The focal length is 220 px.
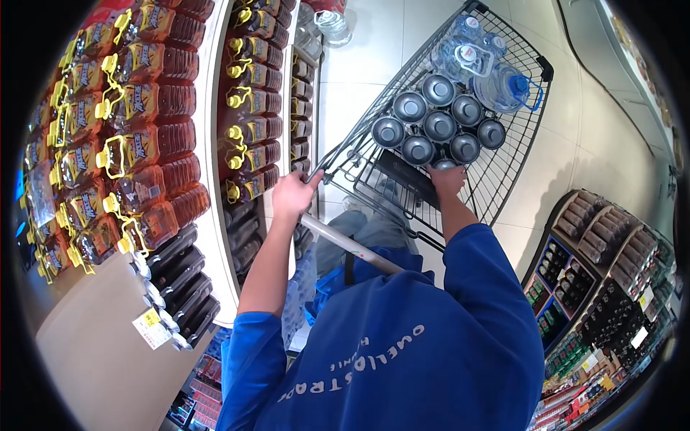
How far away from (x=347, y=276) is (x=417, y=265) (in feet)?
0.62

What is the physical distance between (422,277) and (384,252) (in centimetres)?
15.1

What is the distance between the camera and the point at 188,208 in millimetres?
438

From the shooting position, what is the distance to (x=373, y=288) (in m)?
0.36

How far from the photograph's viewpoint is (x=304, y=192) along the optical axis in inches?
17.17

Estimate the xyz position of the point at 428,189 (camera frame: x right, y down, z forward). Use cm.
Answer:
(24.0, -11.3, 66.8)

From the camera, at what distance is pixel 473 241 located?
345mm

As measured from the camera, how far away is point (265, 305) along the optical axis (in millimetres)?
329

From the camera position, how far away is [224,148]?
793 mm

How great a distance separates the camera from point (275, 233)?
1.318ft

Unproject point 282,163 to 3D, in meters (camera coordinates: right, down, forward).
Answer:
(-0.301, -0.262, 0.883)

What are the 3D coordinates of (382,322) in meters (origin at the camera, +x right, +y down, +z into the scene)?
(0.042, 0.138, 0.291)

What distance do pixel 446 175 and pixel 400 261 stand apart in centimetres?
29.1

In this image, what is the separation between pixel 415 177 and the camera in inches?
26.90

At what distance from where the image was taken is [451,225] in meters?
0.47
